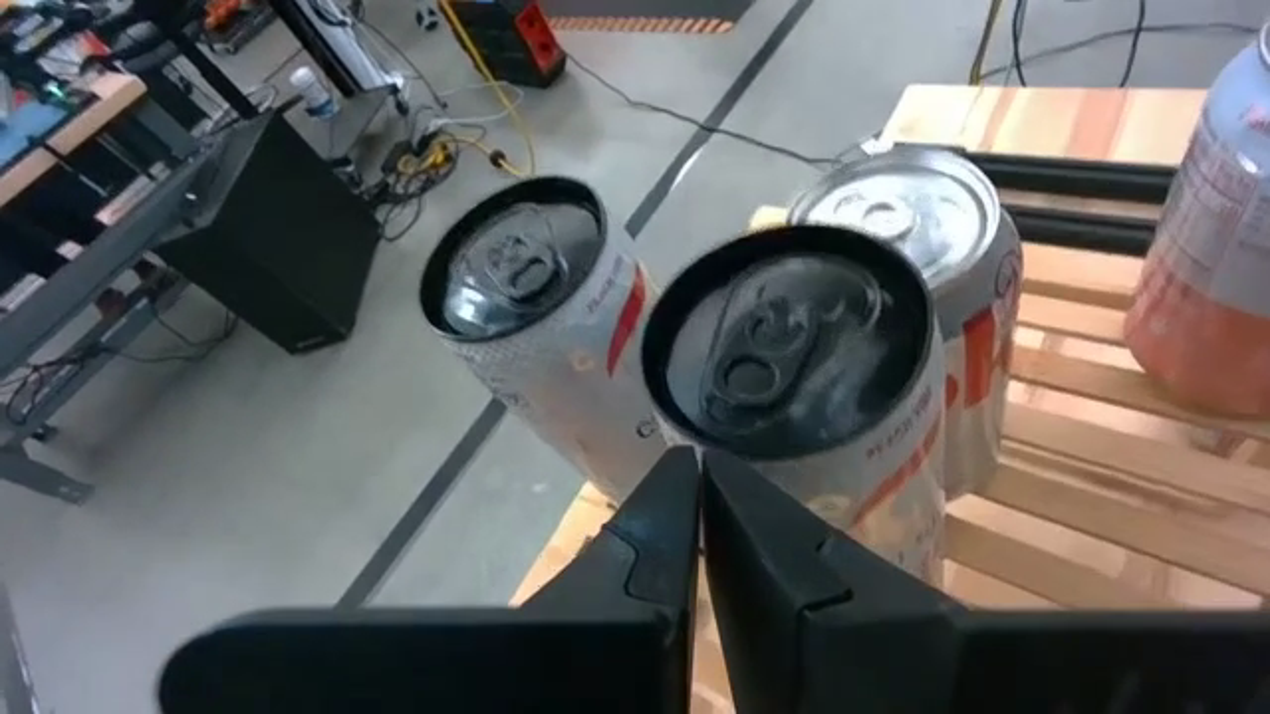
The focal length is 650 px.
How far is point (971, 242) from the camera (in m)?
0.155
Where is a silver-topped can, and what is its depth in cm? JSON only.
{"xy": [909, 195], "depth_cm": 16.8}
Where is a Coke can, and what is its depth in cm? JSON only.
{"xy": [790, 354], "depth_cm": 11.6}
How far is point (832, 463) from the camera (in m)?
0.110
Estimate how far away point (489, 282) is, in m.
0.163
